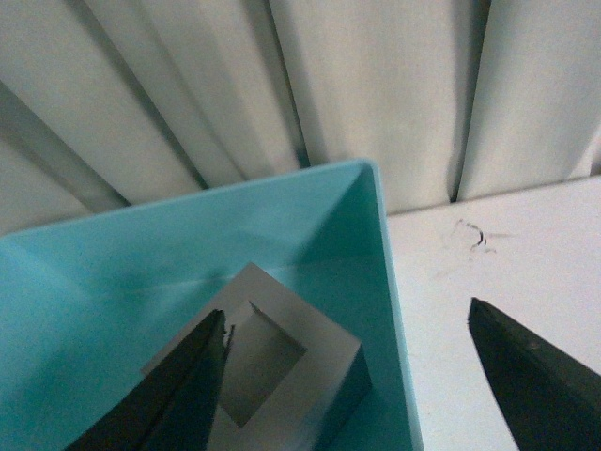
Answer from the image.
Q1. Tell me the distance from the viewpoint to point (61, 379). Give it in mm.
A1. 337 mm.

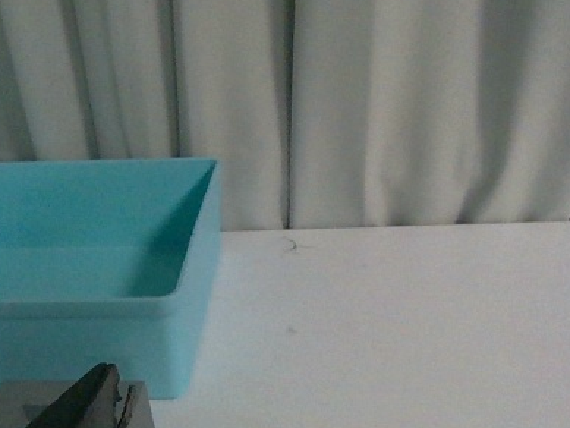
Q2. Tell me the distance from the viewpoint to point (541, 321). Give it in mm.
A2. 522 mm.

